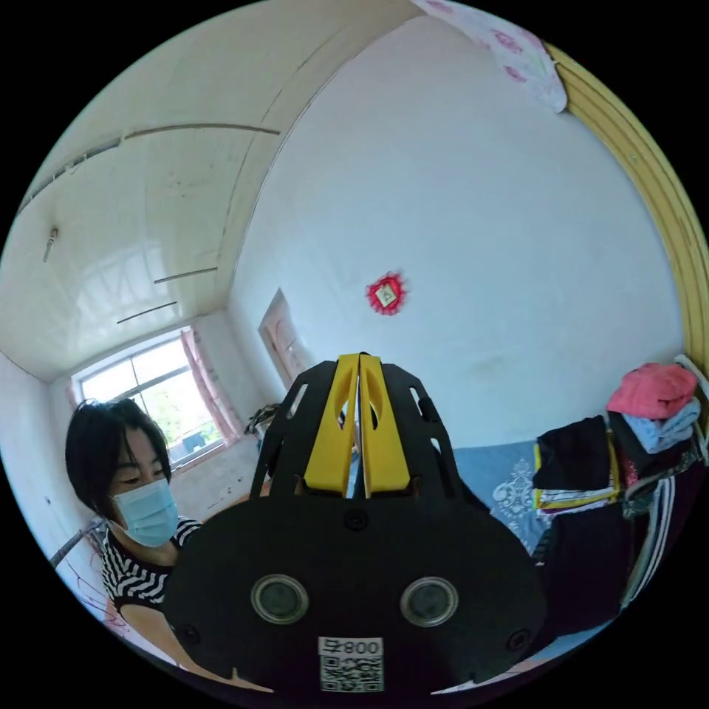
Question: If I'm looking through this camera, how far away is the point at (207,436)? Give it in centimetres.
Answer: 290.3 centimetres

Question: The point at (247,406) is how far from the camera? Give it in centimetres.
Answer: 317.4 centimetres

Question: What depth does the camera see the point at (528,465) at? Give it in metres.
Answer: 0.696 metres

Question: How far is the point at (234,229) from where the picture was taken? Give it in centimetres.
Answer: 191.1 centimetres

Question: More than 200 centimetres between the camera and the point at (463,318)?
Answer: no

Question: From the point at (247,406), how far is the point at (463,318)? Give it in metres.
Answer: 3.422 metres

